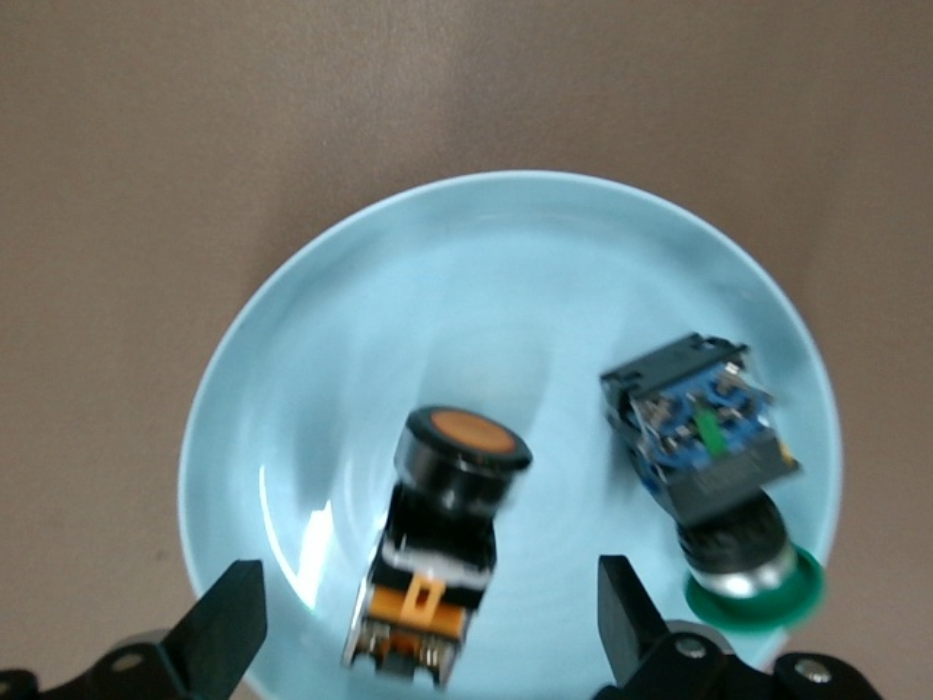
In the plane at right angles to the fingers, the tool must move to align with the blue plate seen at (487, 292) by 1.5 cm right and 8.0 cm up.
